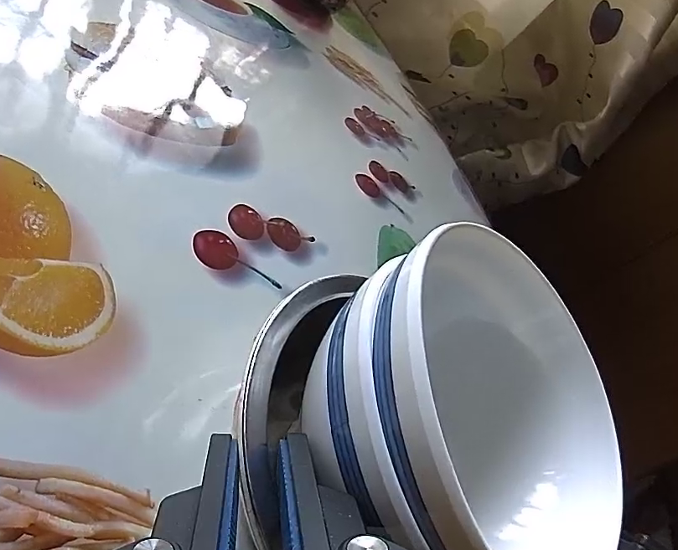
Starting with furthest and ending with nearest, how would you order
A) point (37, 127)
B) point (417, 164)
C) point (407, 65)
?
point (407, 65) → point (417, 164) → point (37, 127)

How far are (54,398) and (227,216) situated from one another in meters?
0.11

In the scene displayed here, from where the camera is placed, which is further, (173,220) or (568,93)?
(568,93)

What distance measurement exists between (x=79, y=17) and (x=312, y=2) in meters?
0.27

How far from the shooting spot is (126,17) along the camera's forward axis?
233 mm

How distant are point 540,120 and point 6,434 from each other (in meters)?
0.76

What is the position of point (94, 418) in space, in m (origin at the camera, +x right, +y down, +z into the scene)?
(-0.068, 0.040, 0.129)

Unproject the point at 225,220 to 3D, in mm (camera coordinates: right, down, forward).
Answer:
(-46, -23, 208)

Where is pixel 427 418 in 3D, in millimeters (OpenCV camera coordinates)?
(17, 26, 93)

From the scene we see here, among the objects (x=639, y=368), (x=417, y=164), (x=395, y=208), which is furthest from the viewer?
(x=639, y=368)

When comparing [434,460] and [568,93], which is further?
[568,93]

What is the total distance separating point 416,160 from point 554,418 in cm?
26.4

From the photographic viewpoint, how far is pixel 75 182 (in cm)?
16.3

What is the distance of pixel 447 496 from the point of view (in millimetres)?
89

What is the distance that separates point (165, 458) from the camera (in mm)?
139

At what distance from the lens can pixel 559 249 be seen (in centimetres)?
100.1

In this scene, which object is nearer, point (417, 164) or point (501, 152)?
point (417, 164)

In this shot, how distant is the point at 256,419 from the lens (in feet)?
0.38

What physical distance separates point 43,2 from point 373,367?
0.755 ft

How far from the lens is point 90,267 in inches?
5.97

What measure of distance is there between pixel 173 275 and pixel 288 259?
61 mm

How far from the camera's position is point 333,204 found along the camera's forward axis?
274 millimetres

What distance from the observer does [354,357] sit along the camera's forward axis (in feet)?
0.36
